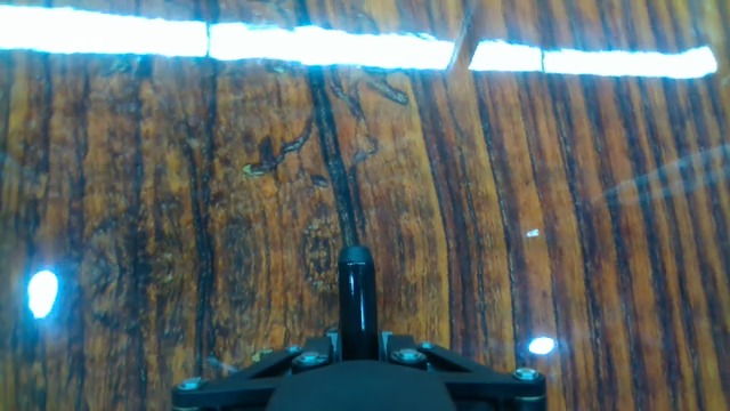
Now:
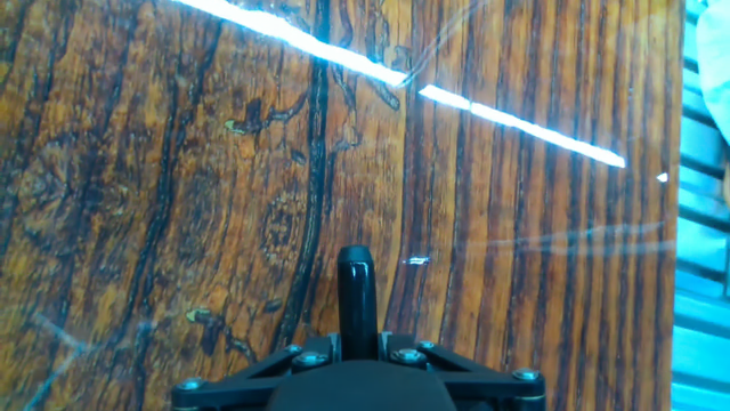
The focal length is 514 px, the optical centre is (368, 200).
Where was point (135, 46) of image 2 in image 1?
[144, 124]
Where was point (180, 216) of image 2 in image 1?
[224, 267]
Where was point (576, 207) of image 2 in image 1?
[637, 146]
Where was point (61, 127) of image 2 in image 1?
[101, 215]
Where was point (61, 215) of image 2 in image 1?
[120, 293]
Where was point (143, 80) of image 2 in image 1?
[159, 152]
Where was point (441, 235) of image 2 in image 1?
[488, 218]
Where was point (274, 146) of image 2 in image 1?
[293, 177]
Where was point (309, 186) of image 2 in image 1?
[338, 206]
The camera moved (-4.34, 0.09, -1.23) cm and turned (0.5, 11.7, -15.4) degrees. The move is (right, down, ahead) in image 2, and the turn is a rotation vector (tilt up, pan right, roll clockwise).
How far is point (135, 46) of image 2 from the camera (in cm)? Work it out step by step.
In image 1: (144, 124)
Lens distortion: small
Without the rotation = (144, 124) rotated by (-0.5, -11.7, 15.4) degrees = (39, 42)
Shift in x = 39 - 135 = -96 px
Pixels from centre = 39 - 368 = -329 px
Depth = (focal length * move right - pixels from centre * move ahead) / shift = (514 * (-4.34) - (-329) * (-1.23)) / (-96) = (-2230.76 - 404.67) / (-96) = -2635.43 / (-96) = 27.5 cm
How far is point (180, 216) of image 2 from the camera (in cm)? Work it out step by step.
In image 1: (224, 267)
Lens distortion: small
Without the rotation = (224, 267) rotated by (-0.5, -11.7, 15.4) degrees = (88, 218)
Shift in x = 88 - 180 = -92 px
Pixels from centre = 88 - 368 = -280 px
Depth = (focal length * move right - pixels from centre * move ahead) / shift = (514 * (-4.34) - (-280) * (-1.23)) / (-92) = (-2230.76 - 344.4) / (-92) = -2575.16 / (-92) = 28.0 cm
